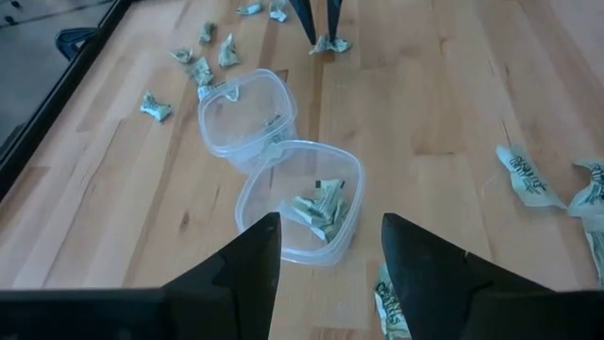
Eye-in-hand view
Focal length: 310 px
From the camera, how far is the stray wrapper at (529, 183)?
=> 22 centimeters.
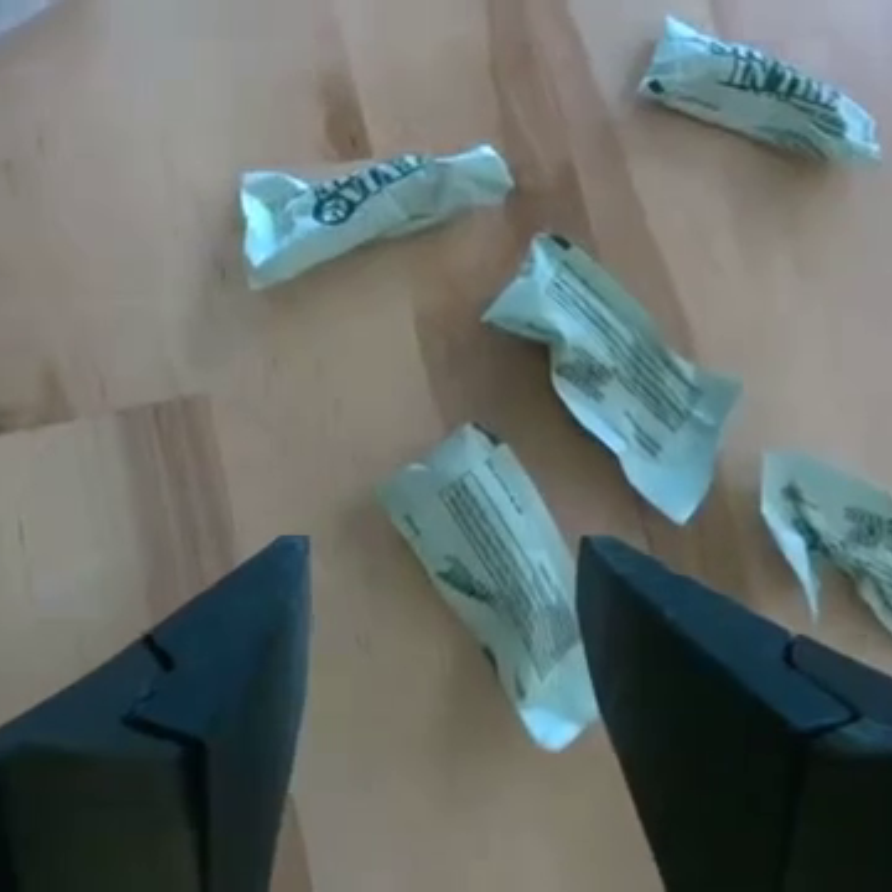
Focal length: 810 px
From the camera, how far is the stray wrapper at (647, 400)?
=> 17 centimeters.
